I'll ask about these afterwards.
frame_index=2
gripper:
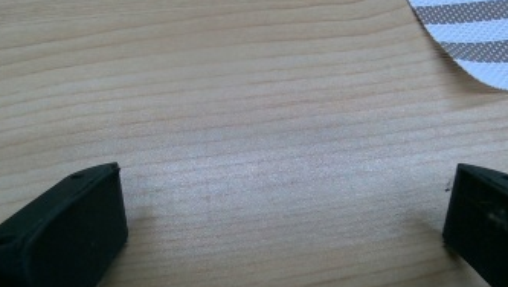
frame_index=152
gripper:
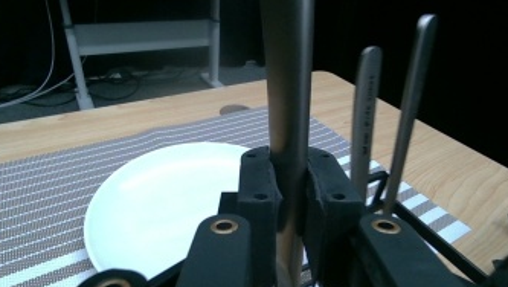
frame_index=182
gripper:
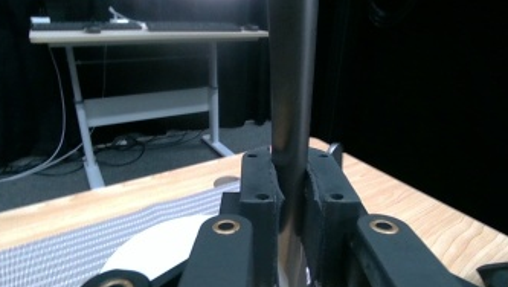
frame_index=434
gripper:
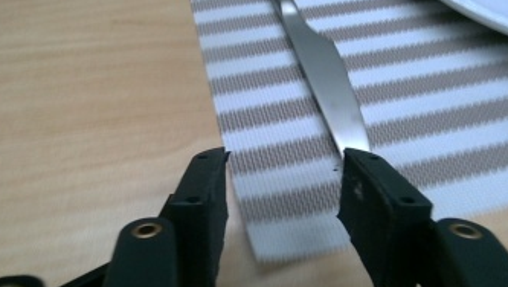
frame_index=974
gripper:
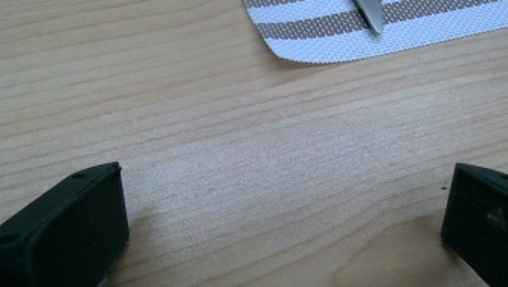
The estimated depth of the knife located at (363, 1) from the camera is five inches.
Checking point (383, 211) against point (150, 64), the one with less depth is point (383, 211).
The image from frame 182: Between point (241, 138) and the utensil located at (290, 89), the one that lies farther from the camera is point (241, 138).
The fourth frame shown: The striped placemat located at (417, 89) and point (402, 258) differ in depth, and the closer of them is point (402, 258).
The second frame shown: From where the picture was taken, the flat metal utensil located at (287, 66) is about three inches away.
